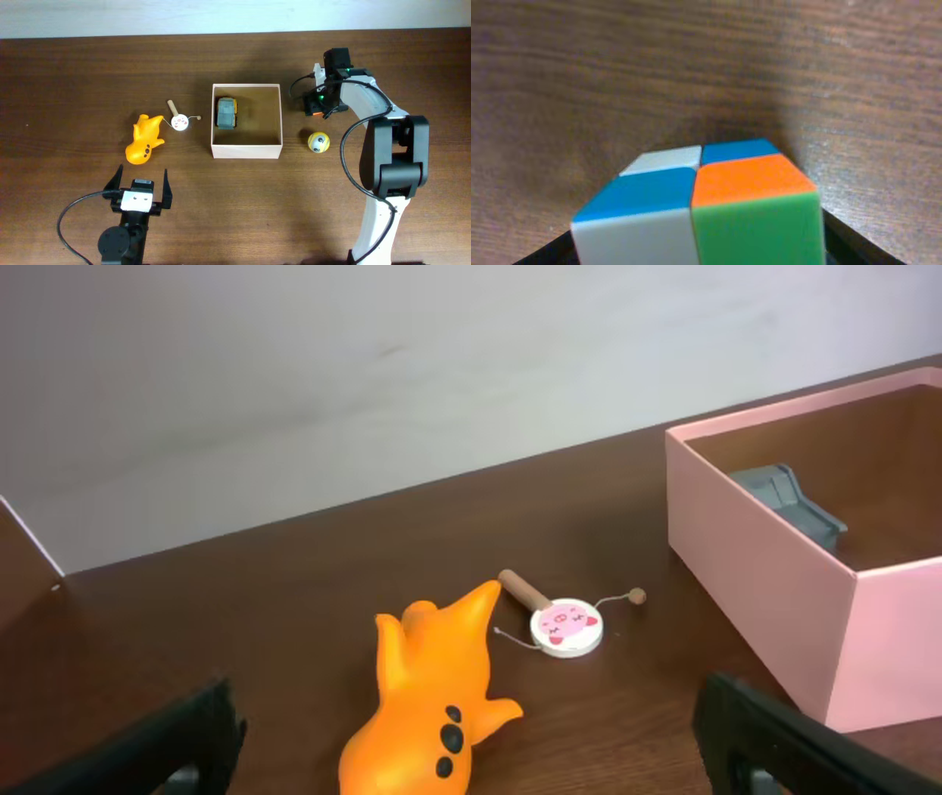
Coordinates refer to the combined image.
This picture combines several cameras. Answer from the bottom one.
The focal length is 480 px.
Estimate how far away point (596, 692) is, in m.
0.289
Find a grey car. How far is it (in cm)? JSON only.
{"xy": [790, 499], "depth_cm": 29.3}
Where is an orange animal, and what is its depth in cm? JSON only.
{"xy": [440, 698], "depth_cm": 24.2}
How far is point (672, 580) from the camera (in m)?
0.356
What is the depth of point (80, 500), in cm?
60.4
